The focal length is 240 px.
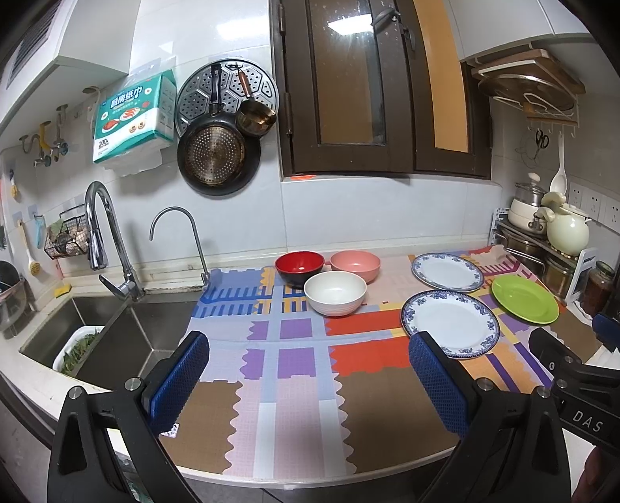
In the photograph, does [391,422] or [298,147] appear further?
[298,147]

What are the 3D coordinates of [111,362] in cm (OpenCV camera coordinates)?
(-53.3, 28.8, 43.0)

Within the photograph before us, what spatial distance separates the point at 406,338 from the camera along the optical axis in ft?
1.30

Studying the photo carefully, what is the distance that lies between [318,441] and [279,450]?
5.1 centimetres

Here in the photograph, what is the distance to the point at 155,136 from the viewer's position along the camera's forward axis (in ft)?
1.37

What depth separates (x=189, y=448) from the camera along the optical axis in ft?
0.69

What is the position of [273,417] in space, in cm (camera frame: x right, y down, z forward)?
(-5.0, 22.6, 27.1)

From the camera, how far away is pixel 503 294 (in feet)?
1.51

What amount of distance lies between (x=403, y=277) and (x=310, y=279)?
252 mm

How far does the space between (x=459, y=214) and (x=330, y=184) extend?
0.43 m

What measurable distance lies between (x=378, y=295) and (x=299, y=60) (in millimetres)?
662

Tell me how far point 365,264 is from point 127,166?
685 mm

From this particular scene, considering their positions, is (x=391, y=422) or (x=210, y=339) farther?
(x=210, y=339)

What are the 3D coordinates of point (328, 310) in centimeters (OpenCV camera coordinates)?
(3.5, 11.1, 44.6)

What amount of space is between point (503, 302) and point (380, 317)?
0.31 m

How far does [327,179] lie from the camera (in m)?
0.62

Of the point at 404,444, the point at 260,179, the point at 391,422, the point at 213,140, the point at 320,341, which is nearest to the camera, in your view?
the point at 404,444

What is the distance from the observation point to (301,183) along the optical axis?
61.4 cm

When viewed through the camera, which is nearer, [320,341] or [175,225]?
[320,341]

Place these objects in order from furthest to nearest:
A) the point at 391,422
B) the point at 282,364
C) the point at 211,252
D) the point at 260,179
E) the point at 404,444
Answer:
the point at 211,252 > the point at 260,179 > the point at 282,364 > the point at 391,422 > the point at 404,444

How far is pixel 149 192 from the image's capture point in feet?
1.89

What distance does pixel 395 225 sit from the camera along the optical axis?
676 mm

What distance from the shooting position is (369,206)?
0.65 metres
